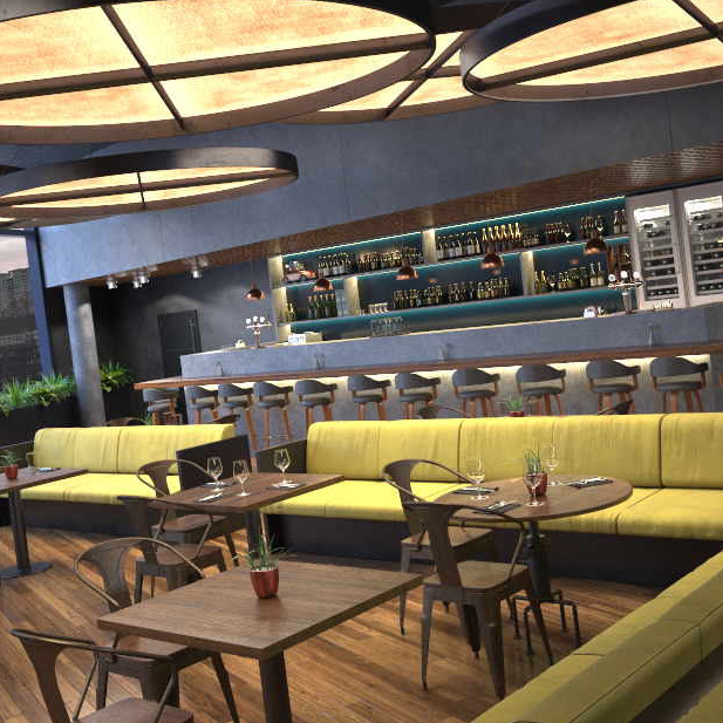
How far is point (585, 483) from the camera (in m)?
5.38
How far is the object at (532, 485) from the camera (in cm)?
505.7
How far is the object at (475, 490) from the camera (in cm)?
554.5
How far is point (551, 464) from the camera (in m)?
5.44
